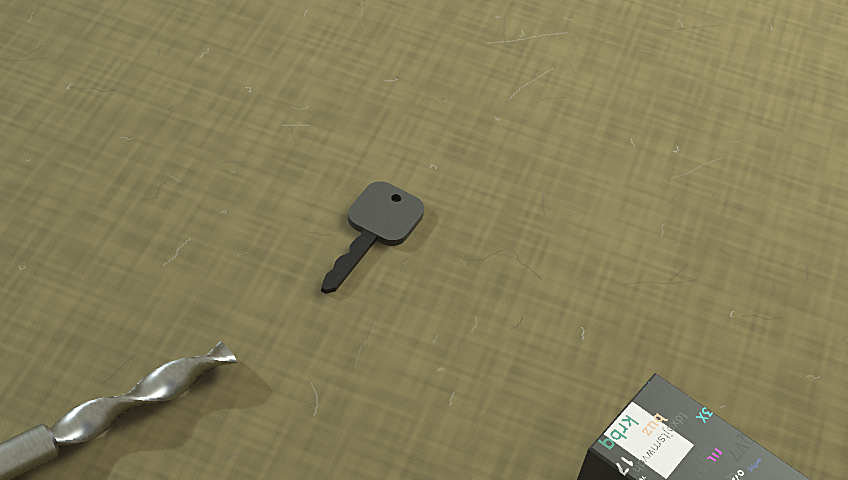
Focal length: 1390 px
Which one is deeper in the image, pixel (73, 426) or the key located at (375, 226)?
key located at (375, 226)
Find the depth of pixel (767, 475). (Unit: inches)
16.7
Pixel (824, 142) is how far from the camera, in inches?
22.9
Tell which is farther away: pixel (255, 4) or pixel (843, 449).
pixel (255, 4)
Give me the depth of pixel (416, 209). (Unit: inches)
20.9
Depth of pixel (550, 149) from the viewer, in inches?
22.2
